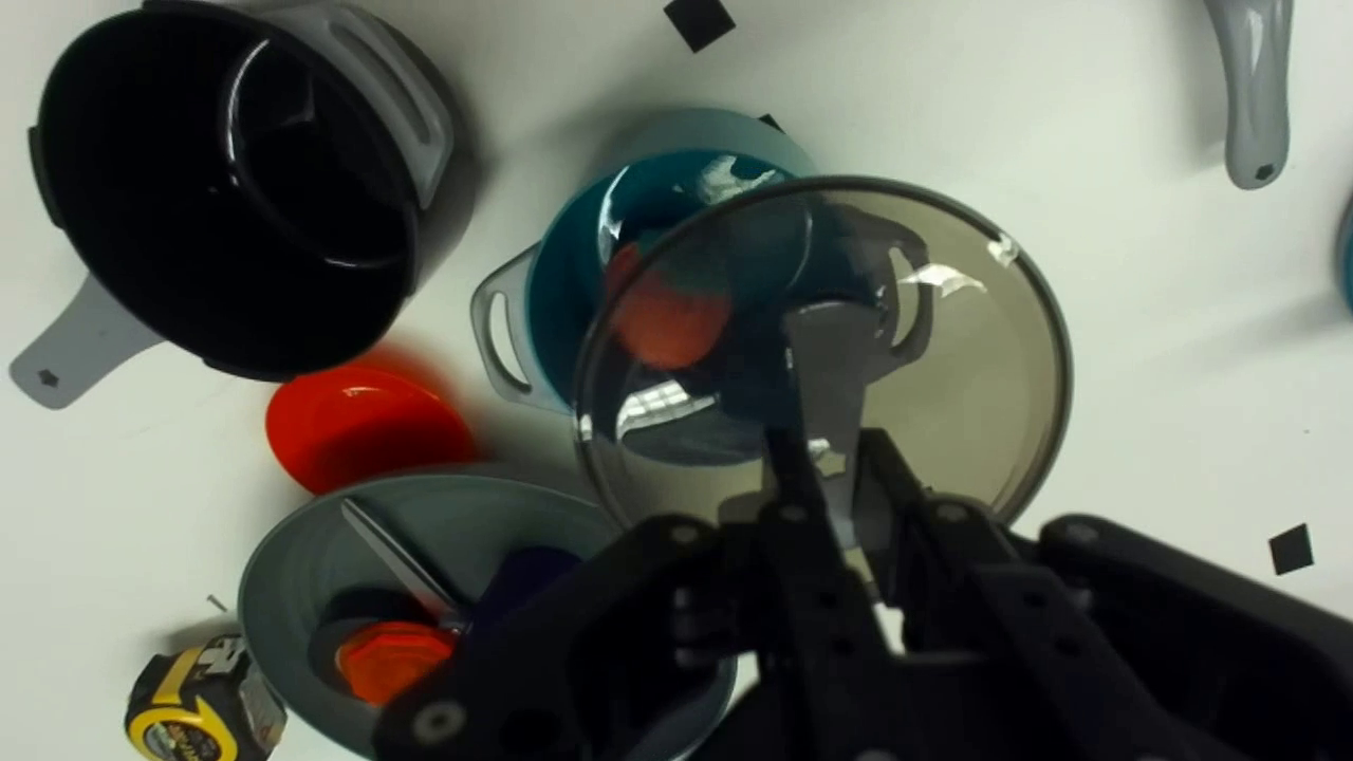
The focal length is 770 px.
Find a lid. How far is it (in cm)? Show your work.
Pixel: (838, 308)
Endpoints: (589, 336), (1069, 382)
Span in the image = sqrt((1069 - 589)^2 + (382 - 336)^2) = 482 px
Real span: about 10.9 cm
Depth = focal length * real span / span in the image = 770 * 10.9 / 482 = 17.4 cm
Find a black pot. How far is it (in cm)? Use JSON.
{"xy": [241, 133], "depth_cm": 29.9}
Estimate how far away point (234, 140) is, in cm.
29.9
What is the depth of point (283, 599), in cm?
40.3
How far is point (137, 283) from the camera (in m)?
0.257
